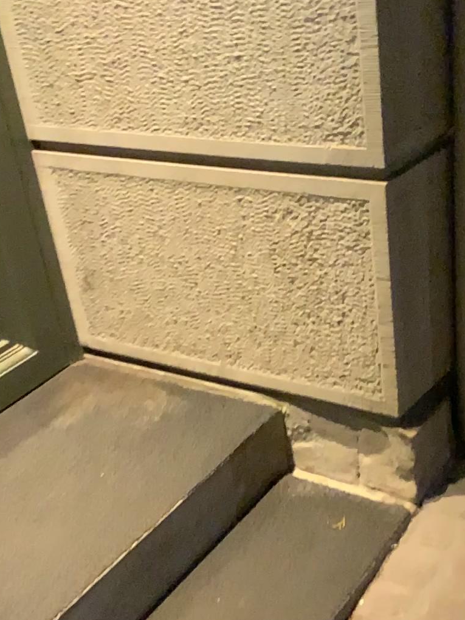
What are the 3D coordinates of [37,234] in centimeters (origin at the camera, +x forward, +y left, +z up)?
(206, 41, 16)

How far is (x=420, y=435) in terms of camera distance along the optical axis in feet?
6.03

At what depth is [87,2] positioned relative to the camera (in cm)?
178

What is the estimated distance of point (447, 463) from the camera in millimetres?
1885

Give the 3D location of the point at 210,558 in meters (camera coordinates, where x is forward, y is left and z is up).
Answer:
(1.77, 0.04, -0.46)

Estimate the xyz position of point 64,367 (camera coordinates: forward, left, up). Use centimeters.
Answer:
(218, 38, -13)

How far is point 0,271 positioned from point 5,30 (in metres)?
0.47

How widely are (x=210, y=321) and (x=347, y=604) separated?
24.6 inches

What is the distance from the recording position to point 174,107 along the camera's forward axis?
1.77m

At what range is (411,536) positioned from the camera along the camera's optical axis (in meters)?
1.78

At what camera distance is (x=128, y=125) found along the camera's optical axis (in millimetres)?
1856

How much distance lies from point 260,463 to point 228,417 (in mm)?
113

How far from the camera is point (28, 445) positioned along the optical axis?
193cm

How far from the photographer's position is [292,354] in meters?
1.85

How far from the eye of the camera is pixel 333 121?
158 centimetres
